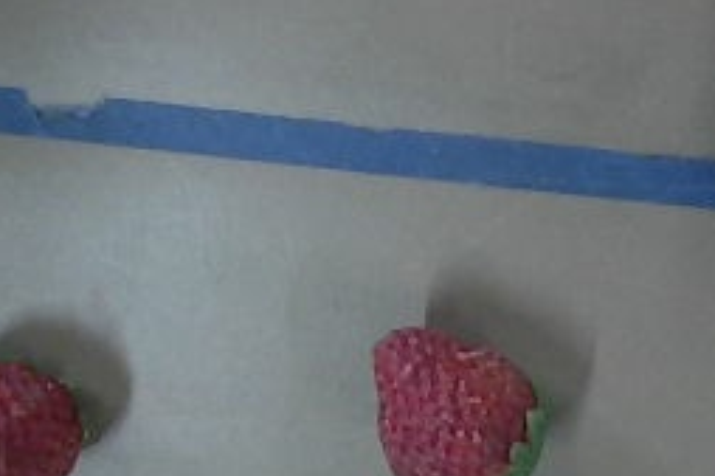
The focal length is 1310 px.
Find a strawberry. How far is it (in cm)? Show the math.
Location: (457, 406)
Edges: (378, 422), (538, 407)
Apparent span = sqrt((538 - 378)**2 + (422 - 407)**2) = 161 px
Actual span ~ 3.1 cm
Depth = focal length * actual span / apparent span = 1310 * 3.1 / 161 = 25.2 cm
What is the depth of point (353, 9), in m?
0.252
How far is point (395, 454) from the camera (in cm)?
24.7
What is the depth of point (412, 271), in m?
0.266
